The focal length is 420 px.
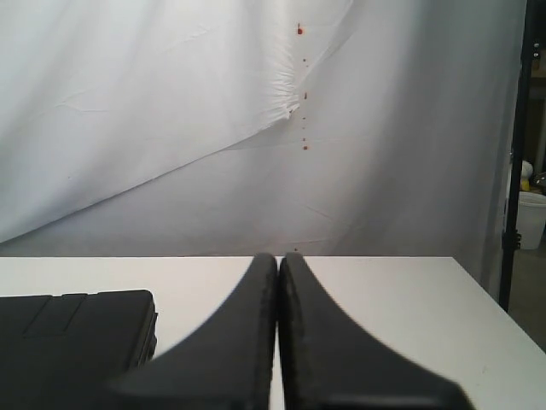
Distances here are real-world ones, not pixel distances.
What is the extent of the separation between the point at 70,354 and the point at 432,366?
0.36 meters

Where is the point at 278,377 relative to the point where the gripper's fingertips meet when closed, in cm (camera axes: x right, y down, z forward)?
(0.5, 16.1, 31.5)

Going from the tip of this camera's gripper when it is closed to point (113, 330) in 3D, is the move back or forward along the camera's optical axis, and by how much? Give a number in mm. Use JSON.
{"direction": "forward", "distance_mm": 295}

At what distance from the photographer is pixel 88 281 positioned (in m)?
0.63

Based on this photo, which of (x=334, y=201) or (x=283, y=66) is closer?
(x=283, y=66)

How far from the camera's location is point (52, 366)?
367 millimetres

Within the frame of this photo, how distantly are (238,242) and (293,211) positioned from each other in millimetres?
149

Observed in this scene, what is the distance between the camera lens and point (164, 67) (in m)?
0.87

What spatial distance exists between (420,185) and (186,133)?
539 mm

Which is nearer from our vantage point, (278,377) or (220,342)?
(220,342)

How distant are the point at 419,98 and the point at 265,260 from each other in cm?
89.0

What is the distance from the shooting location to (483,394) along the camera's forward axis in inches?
16.36

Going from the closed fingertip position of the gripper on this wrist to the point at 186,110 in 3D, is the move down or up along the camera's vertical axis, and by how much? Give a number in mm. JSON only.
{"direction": "up", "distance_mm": 199}

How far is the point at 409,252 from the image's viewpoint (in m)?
1.01

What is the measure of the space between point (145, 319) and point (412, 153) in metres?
0.71

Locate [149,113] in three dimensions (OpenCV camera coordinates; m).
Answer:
(-0.260, -0.159, 0.896)

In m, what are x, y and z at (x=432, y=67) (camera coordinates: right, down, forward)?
(0.338, -0.254, 0.896)

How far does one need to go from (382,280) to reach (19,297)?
47.6 centimetres

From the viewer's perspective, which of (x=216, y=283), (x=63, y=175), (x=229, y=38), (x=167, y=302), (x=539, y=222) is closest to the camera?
(x=167, y=302)

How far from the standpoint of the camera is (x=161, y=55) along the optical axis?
86.1 cm

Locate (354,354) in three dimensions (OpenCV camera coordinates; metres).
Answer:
(0.013, 0.026, 0.067)

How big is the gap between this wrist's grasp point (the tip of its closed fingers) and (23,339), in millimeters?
385

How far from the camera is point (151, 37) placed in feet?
2.78

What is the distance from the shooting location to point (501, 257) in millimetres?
1002

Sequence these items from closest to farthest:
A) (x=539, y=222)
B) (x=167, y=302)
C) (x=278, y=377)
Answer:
(x=278, y=377) < (x=167, y=302) < (x=539, y=222)

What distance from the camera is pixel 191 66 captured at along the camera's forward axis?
869mm

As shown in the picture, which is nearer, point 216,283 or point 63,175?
point 216,283
